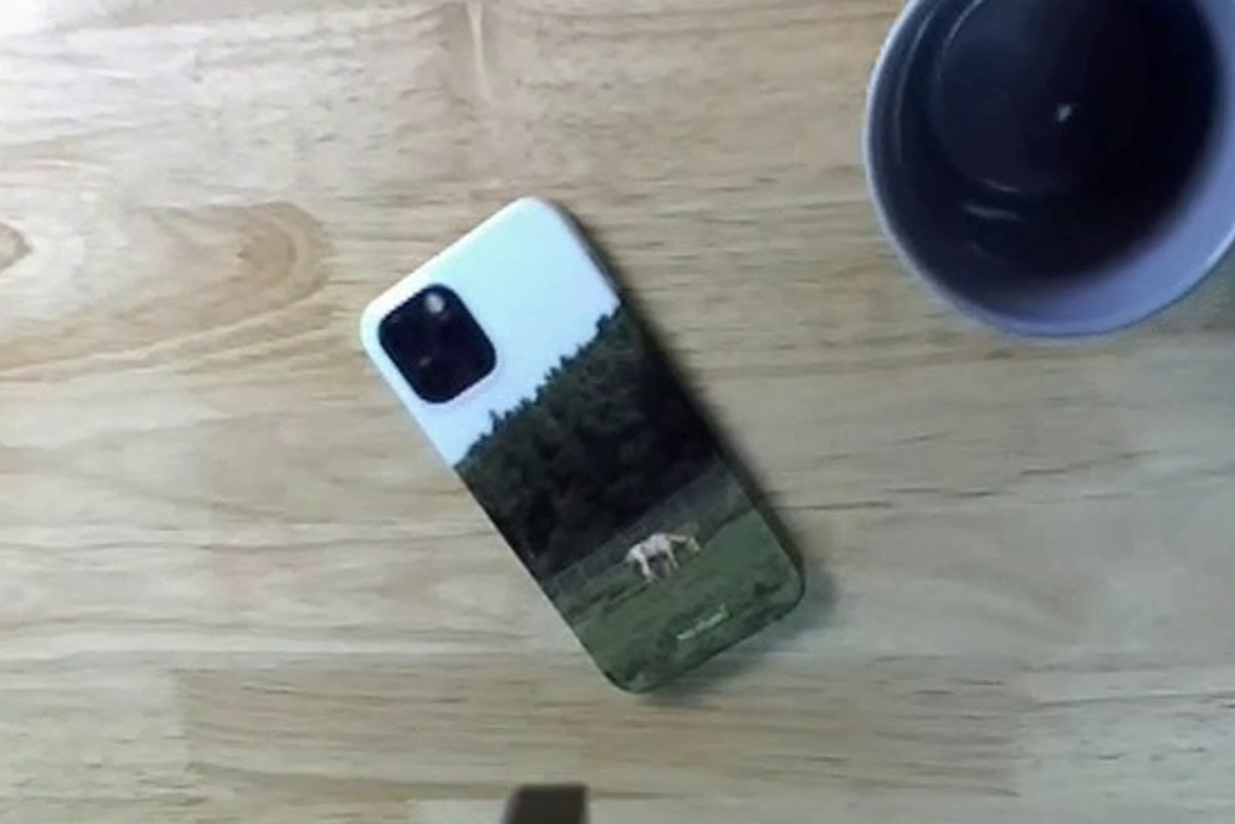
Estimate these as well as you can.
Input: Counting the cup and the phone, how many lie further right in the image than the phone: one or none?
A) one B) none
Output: A) one
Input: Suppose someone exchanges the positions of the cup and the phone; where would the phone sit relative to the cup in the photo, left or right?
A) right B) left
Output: A) right
